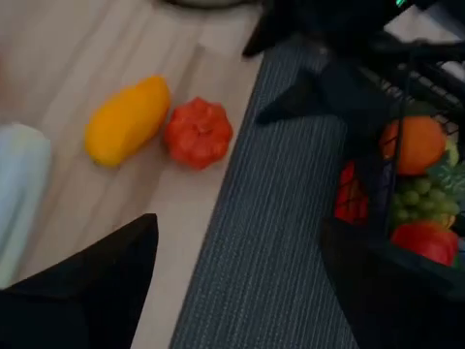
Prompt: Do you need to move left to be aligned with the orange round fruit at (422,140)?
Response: no

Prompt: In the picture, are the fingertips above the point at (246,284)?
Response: Yes.

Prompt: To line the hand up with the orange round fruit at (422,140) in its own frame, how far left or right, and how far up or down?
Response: The gripper should go 9.2 inches to the right and 1.1 inches down.

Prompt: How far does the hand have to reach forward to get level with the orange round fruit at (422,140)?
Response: I'd say 10.4 inches.

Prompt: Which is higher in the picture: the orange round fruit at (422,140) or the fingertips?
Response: The orange round fruit at (422,140) is higher in the picture.

